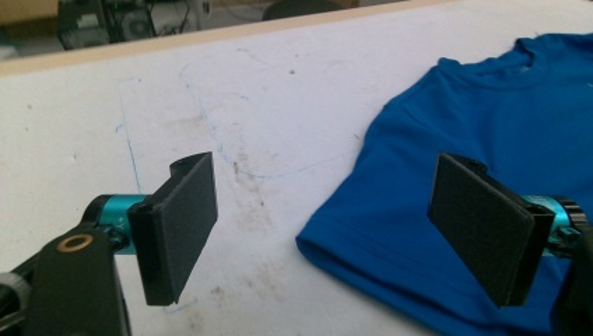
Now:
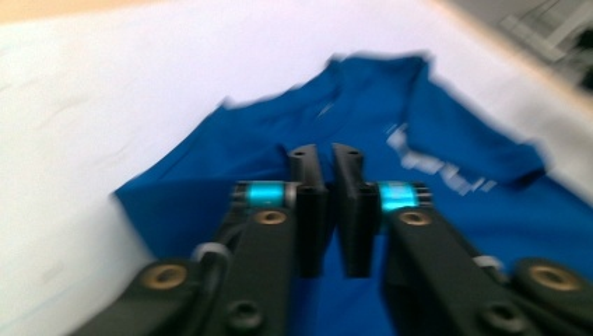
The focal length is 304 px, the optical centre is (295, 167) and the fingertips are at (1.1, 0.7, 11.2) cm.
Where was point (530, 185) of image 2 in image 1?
out of view
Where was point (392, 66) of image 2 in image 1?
[586, 40]
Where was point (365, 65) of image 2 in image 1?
[559, 40]
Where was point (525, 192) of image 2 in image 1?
out of view
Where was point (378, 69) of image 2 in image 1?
[569, 44]
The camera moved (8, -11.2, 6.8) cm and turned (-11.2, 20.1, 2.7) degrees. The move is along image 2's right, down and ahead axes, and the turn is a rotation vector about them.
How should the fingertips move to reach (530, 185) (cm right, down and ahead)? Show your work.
Match in image 1: out of view, so can't triangulate
Depth by eye ≈ 26.0 cm
Right of the camera ≈ 20.4 cm
Down from the camera ≈ 1.6 cm
Offset = (right, down, depth) - fingertips = (20.4, 1.6, 26.0) - (1.1, 0.7, 11.2) = (19.3, 0.9, 14.8) cm
Would closing now pinch that exact spot? no
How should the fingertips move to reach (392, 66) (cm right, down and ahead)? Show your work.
Match in image 1: (586, 40)
Lens distortion: small
Without the rotation = (586, 40) rotated by (11.2, -20.1, -2.7) degrees = (438, -8)
Parallax in y = -8 - 66 = -74 px
Pixels from centre = -8 - 167 = -175 px
Depth = (focal length × move down - pixels from centre × move ahead) / parallax = (304 × (-11.2) - (-175) × 6.8) / (-74) = (-3404.8 - (-1190)) / (-74) = -2214.8 / (-74) = 29.9 cm
Right of the camera = (x - centre x) × depth / focal length = (392 - 295) × 29.9 / 304 = 9.5 cm
Down from the camera = (y - centre y) × depth / focal length = (66 - 167) × 29.9 / 304 = -9.9 cm
Offset = (right, down, depth) - fingertips = (9.5, -9.9, 29.9) - (1.1, 0.7, 11.2) = (8.4, -10.6, 18.7) cm
Would closing now pinch that exact spot? no
